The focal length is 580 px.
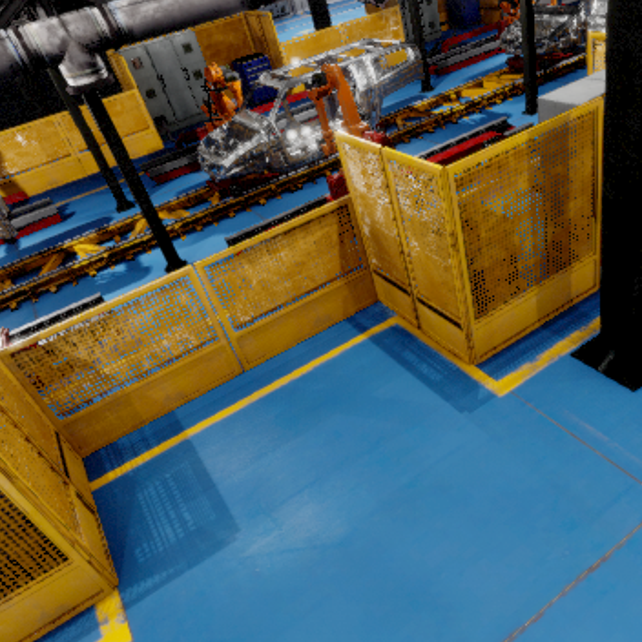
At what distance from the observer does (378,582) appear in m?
4.49

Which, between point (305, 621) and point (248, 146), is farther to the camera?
point (248, 146)

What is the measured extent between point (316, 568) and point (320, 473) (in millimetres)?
1026

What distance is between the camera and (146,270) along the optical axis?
10572 millimetres

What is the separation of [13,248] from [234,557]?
400 inches

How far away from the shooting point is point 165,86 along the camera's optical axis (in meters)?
17.5

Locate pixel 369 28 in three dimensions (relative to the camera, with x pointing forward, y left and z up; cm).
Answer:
(1788, -158, 858)

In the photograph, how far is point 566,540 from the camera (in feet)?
13.9

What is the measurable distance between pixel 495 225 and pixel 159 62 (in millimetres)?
14294

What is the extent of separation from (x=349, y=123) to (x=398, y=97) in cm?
623

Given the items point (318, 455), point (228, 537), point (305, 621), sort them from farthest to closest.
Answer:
point (318, 455) → point (228, 537) → point (305, 621)

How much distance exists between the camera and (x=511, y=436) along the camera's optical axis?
17.3 feet

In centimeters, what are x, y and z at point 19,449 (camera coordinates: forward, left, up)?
(506, 234, -105)

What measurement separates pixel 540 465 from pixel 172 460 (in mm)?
3804

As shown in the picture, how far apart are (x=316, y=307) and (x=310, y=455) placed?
2206 mm

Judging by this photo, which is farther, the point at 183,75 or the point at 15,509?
the point at 183,75

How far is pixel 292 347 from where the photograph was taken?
7.51 meters

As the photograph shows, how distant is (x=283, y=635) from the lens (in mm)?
4394

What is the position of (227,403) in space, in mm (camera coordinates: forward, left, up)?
(6948, 1026, -981)

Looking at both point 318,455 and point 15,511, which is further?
point 318,455

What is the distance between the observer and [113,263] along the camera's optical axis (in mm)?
11185

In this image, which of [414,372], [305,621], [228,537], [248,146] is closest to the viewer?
[305,621]

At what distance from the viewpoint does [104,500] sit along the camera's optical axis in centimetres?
621
